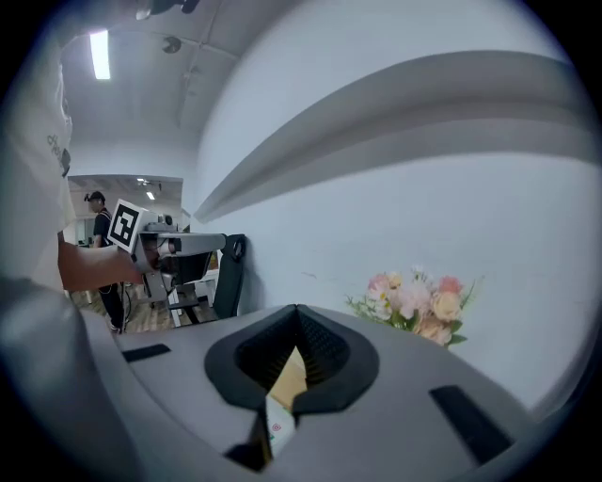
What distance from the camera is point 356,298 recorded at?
42.1 centimetres

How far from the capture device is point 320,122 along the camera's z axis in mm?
366

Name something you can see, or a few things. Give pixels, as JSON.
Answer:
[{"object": "pack", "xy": [276, 423]}]

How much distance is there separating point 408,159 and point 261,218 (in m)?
0.71

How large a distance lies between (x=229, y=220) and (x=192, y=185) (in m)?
1.72

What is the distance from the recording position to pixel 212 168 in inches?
40.03

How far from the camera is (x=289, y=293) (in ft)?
2.13

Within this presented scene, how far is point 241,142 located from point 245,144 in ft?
0.21

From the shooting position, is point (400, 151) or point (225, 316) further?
point (225, 316)

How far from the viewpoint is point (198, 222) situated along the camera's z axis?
2126mm

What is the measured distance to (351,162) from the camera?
40.5cm

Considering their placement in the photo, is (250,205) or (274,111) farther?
(250,205)

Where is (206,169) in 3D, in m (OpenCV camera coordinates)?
(-0.946, -0.683, 1.207)

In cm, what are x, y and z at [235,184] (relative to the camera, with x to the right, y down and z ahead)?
(-42.7, -35.5, 86.4)

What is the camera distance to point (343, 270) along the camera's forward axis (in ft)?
1.48

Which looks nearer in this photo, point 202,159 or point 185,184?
point 202,159

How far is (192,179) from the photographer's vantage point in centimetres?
202.3

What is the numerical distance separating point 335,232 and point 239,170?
0.59m
